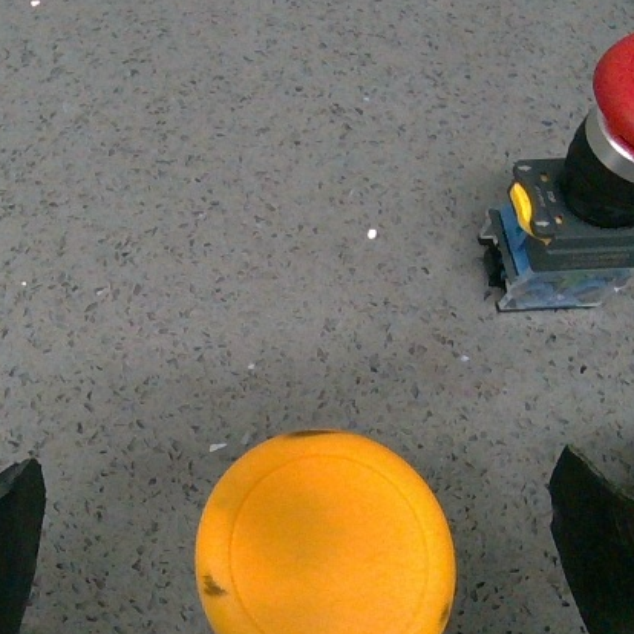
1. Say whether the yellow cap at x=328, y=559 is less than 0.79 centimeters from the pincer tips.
no
